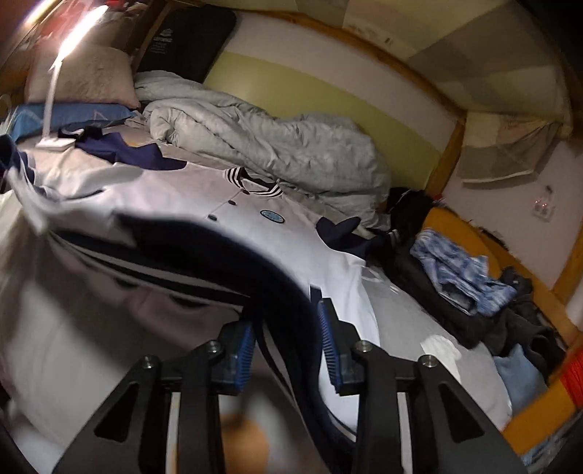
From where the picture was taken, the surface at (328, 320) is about 10 centimetres away.
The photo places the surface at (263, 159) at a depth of 74 centimetres.
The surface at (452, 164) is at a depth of 104 centimetres.
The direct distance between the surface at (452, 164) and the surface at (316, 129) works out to 93 centimetres.
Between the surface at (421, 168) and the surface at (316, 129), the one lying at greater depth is the surface at (421, 168).
